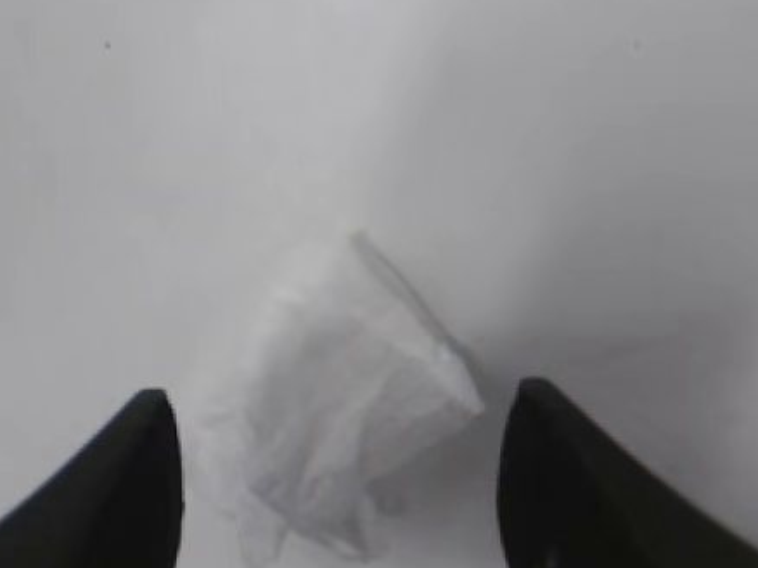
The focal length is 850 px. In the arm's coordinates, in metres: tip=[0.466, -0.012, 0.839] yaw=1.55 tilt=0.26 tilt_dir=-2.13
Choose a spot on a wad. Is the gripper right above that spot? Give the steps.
Wad: pixel (338, 402)
Spot straight below the gripper: (398, 319)
Error right in the image ≈ -0.012 m
Error up in the image ≈ -0.019 m
Image right, in the arm's axes = (cos(yaw), sin(yaw)) = (cos(1.55), sin(1.55)) = (0.021, 1.000)
Image up, in the arm's axes = (-sin(yaw), cos(yaw)) = (-1.000, 0.021)
Move = error right × image right + error up × image up = -0.012 × (0.021, 1.000) + (-0.019) × (-1.000, 0.021) = (0.019, -0.012) m
Goal = tip + move = (0.466, -0.012) + (0.019, -0.012) = (0.485, -0.024) m
Distance to move = √(0.019² + (-0.012)²) = 0.022 m
Lined up (within 0.02 m)? 0.022 ≥ 0.02, so no
